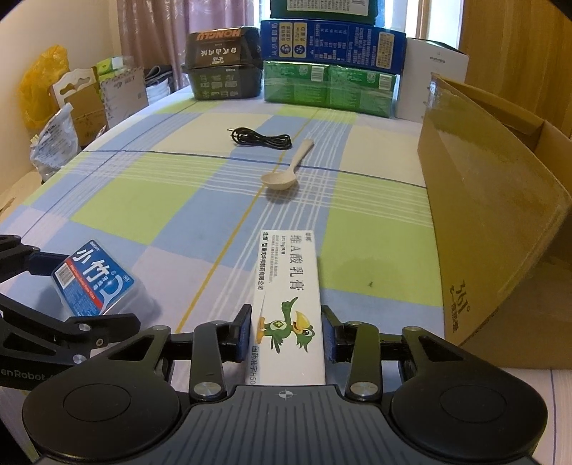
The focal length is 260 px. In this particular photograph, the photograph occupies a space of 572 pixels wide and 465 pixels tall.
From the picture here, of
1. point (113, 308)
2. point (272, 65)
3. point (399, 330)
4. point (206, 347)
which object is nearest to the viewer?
point (206, 347)

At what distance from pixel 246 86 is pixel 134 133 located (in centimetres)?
26.0

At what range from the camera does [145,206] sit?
10.31 inches

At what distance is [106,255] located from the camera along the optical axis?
0.166 meters

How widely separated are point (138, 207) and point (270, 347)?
0.754ft

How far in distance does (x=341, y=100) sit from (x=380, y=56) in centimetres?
12.3

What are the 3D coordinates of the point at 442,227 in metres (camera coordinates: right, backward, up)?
(0.142, -0.211, 0.018)

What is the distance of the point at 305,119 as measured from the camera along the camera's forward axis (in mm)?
437

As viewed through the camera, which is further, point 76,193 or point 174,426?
point 76,193

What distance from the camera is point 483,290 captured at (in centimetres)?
11.8

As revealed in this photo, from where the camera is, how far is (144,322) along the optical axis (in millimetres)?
166

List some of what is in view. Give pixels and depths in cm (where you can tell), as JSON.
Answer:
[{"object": "large open cardboard box", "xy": [482, 214], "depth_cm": 13.2}, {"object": "cream spoon", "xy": [280, 179], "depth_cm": 28.0}, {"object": "coiled black cable", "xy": [262, 139]}, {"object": "long white ointment box", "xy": [289, 272], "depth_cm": 15.0}]

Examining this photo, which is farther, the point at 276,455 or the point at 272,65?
the point at 272,65

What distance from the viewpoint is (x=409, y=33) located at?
0.779 meters

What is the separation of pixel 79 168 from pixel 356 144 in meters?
0.462

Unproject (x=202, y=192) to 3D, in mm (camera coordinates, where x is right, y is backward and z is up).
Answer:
(-88, -278, 60)

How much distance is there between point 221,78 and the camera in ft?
1.616

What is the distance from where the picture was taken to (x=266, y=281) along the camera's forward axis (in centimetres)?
14.5
